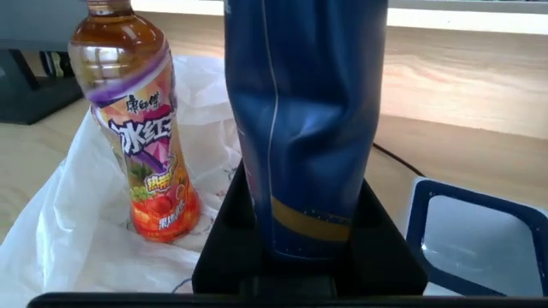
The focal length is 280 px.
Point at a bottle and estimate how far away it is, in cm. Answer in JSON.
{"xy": [118, 48], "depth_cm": 17.1}
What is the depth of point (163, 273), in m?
0.234
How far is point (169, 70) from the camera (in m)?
0.199
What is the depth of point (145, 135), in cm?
20.2
